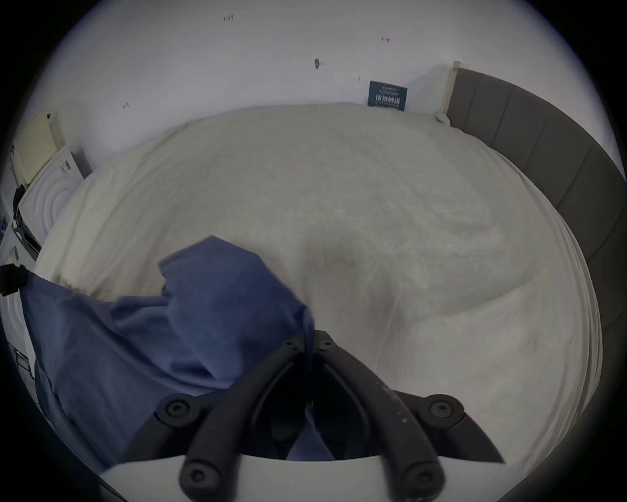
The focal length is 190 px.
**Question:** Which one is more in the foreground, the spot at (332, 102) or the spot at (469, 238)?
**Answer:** Going with the spot at (469, 238).

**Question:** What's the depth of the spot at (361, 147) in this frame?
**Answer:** About 26.7 centimetres.

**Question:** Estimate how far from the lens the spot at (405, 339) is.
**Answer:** About 10.3 centimetres from the camera.

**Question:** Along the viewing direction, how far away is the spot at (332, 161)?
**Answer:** That's 23.4 centimetres.

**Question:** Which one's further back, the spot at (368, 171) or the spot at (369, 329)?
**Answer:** The spot at (368, 171) lies farther out.

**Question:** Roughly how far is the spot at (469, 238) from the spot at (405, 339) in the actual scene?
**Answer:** About 13.5 centimetres.

